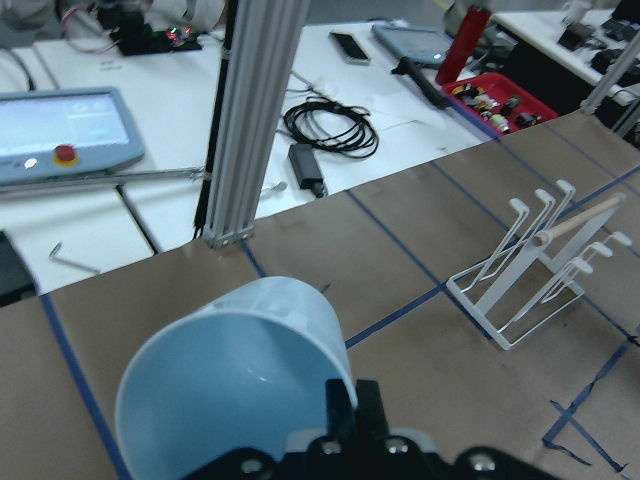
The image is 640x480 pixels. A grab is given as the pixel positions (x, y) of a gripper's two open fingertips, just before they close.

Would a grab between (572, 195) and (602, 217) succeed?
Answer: No

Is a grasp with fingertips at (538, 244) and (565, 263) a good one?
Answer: No

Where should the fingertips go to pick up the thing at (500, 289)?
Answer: [[547, 224], [577, 247]]

